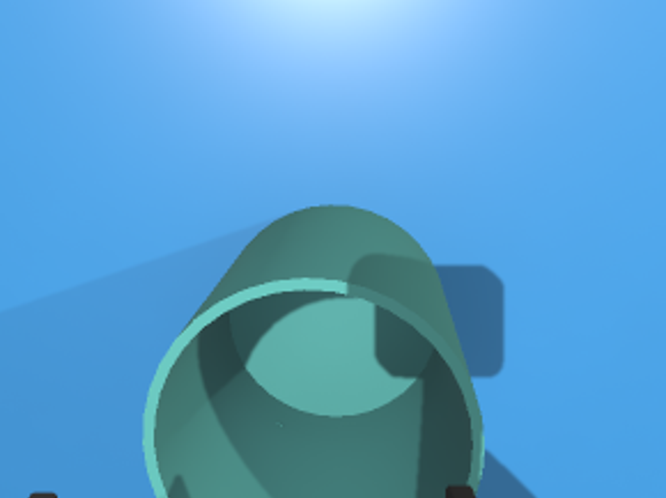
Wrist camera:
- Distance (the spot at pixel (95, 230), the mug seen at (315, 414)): 115 mm
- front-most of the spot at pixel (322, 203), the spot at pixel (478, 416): the spot at pixel (478, 416)
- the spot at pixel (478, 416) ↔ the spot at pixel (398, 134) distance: 132 mm
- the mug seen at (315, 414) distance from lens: 327 mm
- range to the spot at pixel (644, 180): 305 mm
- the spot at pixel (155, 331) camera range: 328 mm
